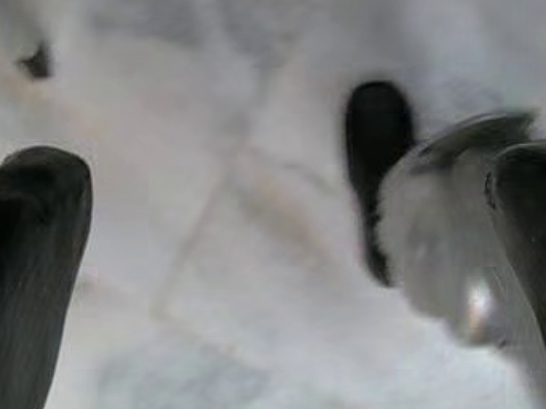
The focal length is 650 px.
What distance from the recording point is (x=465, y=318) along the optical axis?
295 millimetres

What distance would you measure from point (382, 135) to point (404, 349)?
0.203 m

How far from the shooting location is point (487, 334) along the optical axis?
0.289m

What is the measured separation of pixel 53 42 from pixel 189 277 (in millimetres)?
249

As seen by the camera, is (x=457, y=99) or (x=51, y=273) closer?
(x=51, y=273)

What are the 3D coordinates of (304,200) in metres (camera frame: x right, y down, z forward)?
(0.028, -0.005, 0.592)

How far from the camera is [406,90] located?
56.7 centimetres

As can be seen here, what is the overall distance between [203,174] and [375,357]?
232 millimetres

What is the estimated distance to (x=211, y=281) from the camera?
0.613 m

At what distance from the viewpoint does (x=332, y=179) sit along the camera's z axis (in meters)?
0.587

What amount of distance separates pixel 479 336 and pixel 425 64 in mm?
327

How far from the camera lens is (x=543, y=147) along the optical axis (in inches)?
3.85

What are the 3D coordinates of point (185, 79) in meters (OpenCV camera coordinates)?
(-0.078, -0.114, 0.575)

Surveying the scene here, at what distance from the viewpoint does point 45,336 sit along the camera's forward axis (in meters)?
0.080

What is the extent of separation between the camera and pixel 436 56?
559 millimetres

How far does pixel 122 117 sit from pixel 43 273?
1.727 ft

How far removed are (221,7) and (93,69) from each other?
12.9 cm

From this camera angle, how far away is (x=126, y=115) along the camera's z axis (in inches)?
22.99

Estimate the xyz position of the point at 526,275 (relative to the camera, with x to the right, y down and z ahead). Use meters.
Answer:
(0.036, 0.010, 0.094)

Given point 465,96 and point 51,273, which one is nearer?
point 51,273

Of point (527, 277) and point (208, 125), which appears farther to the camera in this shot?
point (208, 125)
